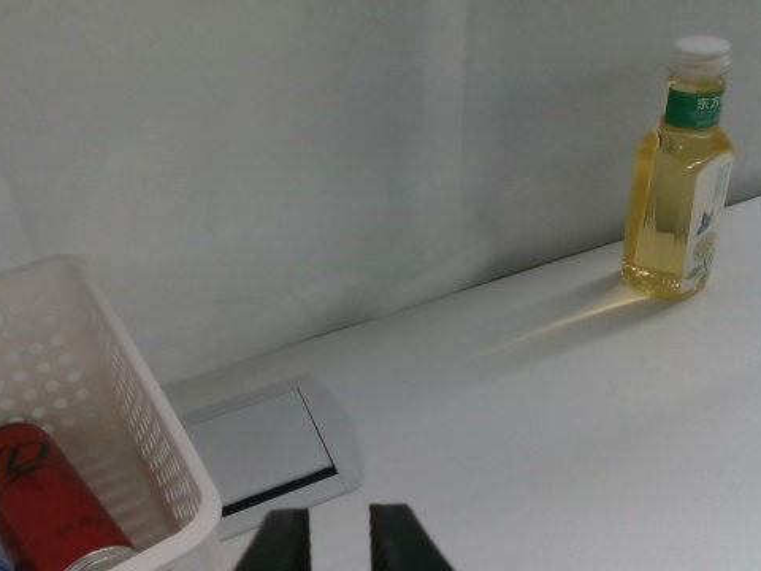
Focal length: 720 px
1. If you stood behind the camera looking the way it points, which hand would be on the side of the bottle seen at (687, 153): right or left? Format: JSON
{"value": "right"}
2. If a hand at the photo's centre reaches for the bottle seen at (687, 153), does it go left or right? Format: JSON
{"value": "right"}
